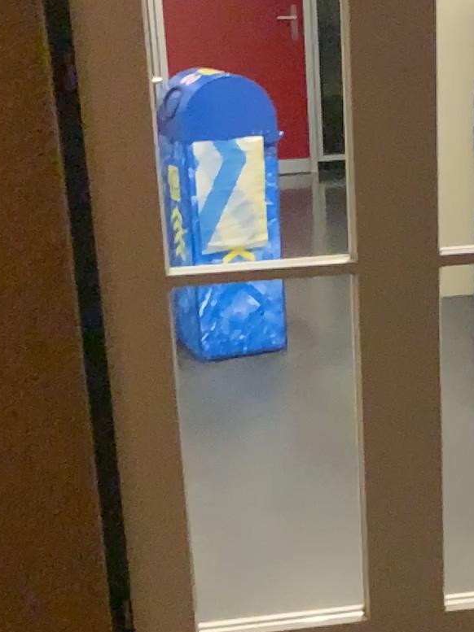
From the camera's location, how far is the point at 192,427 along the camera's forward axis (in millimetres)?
4138

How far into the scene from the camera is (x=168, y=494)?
105 inches

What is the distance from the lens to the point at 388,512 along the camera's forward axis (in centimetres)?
265

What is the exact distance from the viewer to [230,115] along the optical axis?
499 cm

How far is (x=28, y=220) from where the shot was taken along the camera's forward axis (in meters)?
2.29

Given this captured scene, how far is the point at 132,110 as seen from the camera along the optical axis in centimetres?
245

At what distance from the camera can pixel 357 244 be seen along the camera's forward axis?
2.49 meters

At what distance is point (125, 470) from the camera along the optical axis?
2.64 m

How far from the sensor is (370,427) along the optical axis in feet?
8.48

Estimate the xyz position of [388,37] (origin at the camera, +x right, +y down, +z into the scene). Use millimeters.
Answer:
(276, -507, 2375)

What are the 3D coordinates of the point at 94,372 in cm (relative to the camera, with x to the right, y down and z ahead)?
(-27, 11, 254)
